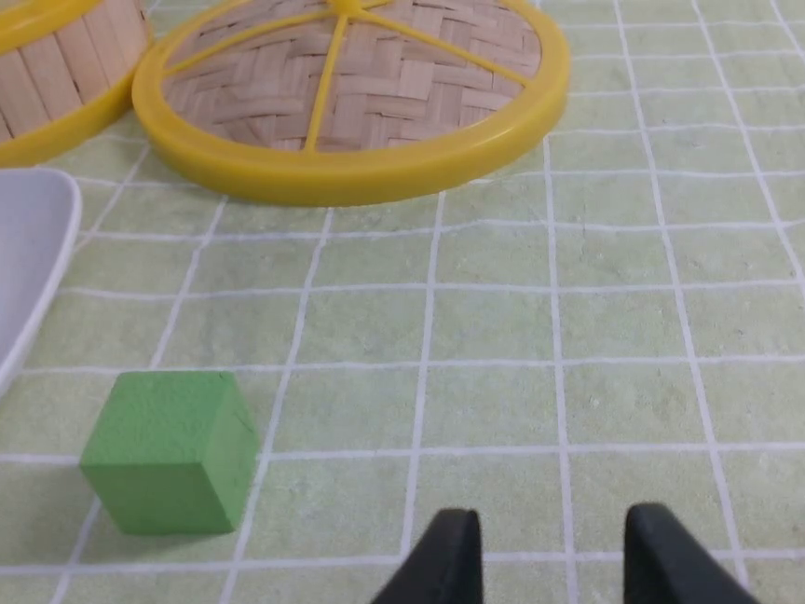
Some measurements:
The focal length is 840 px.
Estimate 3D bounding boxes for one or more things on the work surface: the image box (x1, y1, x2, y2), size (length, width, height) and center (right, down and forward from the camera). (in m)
- green block: [80, 371, 259, 535], [0.036, 0.033, 0.035], [-0.065, 0.047, 0.262] m

